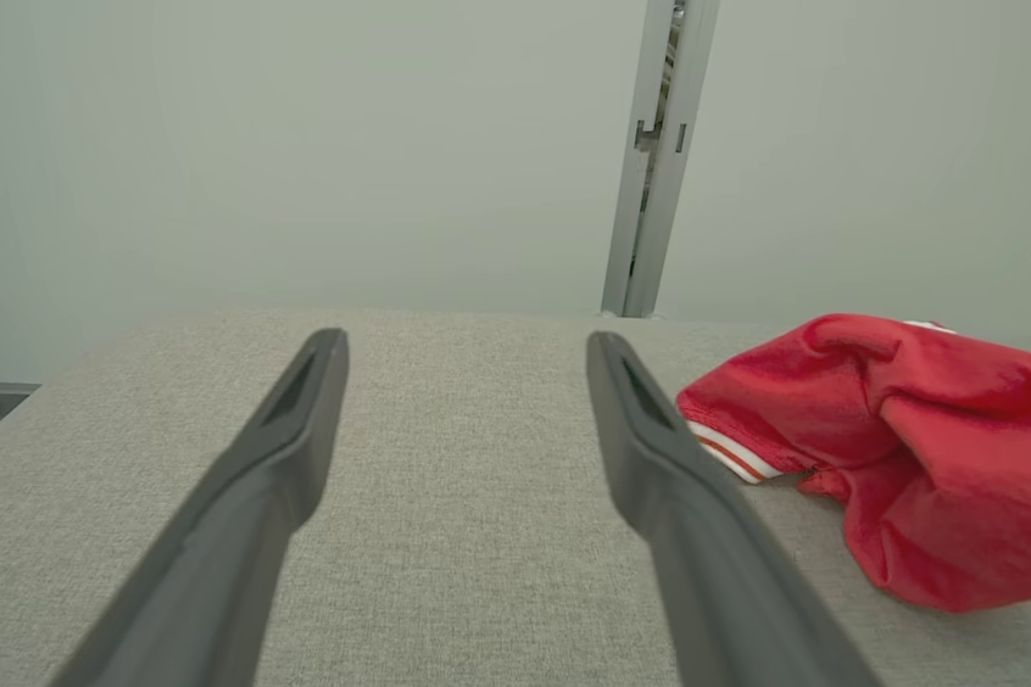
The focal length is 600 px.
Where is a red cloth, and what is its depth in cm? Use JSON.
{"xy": [1013, 487], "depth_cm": 20.8}
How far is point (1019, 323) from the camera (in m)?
0.832
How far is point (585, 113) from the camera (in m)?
0.727
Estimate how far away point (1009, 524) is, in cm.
20.9
